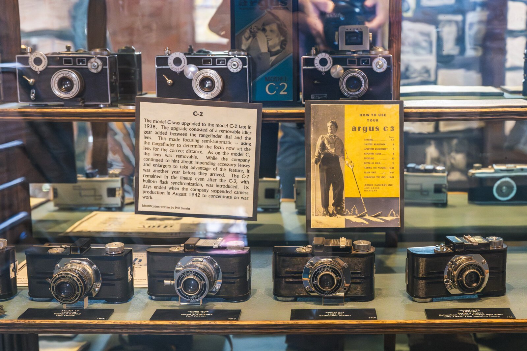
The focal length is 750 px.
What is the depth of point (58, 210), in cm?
120.7
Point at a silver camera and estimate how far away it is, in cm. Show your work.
Location: (91, 192)
Edges: (53, 195), (124, 189)
Apparent size = sqrt((124 - 53)^2 + (195 - 189)^2) = 71 px
Actual size ≈ 11.2 cm
Depth = focal length * actual size / apparent size = 750 * 11.2 / 71 = 118.3 cm
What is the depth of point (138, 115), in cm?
96.8
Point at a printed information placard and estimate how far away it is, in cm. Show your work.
Location: (354, 164)
Edges: (354, 100), (354, 230)
Apparent size = 230 - 100 = 130 px
Actual size ≈ 16.7 cm
Depth = focal length * actual size / apparent size = 750 * 16.7 / 130 = 96.3 cm
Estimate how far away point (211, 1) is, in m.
1.115
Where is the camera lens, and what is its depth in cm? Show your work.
Location: (75, 280)
Edges: (50, 290), (98, 270)
Apparent size = sqrt((98 - 50)^2 + (290 - 270)^2) = 52 px
Actual size ≈ 6.3 cm
Depth = focal length * actual size / apparent size = 750 * 6.3 / 52 = 90.9 cm
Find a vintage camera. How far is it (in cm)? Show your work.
Location: (80, 272)
Edges: (27, 271), (133, 273)
Apparent size = sqrt((133 - 27)^2 + (273 - 271)^2) = 106 px
Actual size ≈ 13.0 cm
Depth = focal length * actual size / apparent size = 750 * 13.0 / 106 = 92.0 cm
